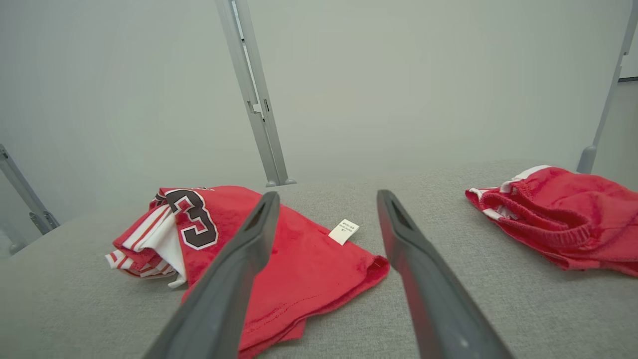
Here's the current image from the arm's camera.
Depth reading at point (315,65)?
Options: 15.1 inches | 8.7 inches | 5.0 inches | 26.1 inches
26.1 inches
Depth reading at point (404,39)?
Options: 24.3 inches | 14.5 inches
24.3 inches
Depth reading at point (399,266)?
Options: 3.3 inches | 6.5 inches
3.3 inches
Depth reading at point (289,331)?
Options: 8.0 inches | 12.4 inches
8.0 inches
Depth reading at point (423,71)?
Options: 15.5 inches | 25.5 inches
25.5 inches
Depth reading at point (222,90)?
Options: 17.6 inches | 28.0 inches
28.0 inches
